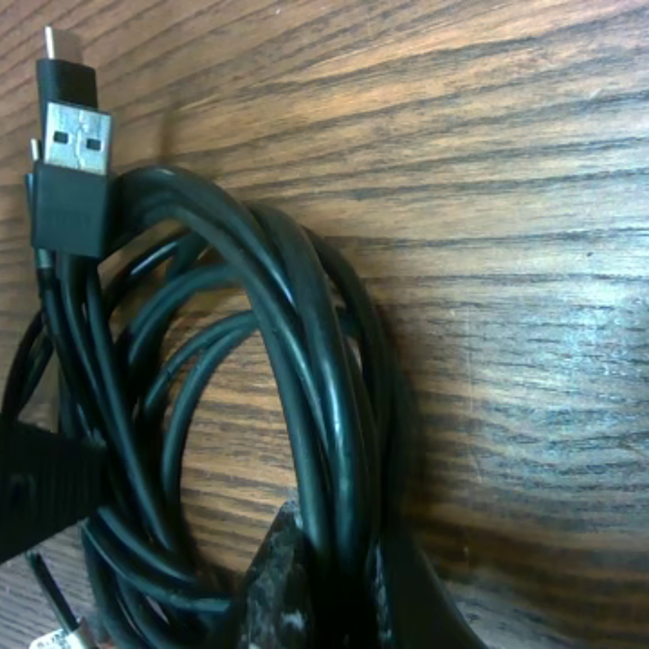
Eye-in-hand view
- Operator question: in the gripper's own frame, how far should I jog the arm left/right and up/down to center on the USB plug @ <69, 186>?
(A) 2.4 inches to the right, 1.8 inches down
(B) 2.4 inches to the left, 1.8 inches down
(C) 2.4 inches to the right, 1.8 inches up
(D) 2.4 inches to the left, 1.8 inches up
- D
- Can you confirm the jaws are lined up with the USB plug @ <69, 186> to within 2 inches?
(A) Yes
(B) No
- B
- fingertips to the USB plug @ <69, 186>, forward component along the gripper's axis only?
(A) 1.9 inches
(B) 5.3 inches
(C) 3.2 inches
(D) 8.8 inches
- A
